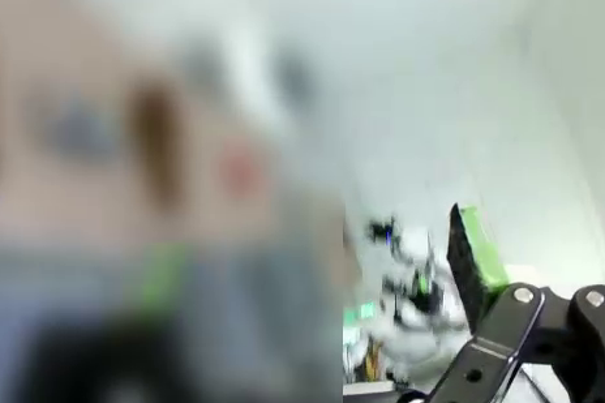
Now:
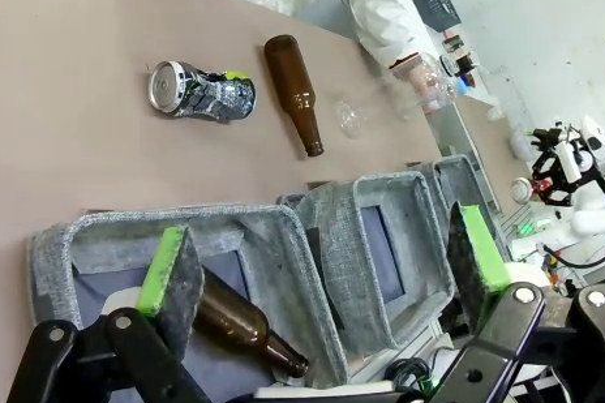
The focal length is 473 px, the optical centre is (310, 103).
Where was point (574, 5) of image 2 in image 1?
[424, 109]
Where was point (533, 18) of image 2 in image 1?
[382, 115]
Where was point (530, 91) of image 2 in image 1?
[366, 184]
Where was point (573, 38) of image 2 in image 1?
[417, 140]
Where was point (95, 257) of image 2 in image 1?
out of view
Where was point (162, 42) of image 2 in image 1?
[45, 68]
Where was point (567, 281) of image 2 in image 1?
[389, 369]
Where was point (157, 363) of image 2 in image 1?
on the gripper
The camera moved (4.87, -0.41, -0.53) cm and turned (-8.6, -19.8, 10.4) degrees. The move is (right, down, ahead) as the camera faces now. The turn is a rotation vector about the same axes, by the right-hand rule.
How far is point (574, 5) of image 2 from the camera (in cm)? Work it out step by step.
In image 1: (424, 109)
Lens distortion: too large to triangulate
Estimated depth ≈ 317.7 cm
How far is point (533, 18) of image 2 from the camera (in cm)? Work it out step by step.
In image 1: (382, 115)
Lens distortion: too large to triangulate
Estimated depth ≈ 337.0 cm
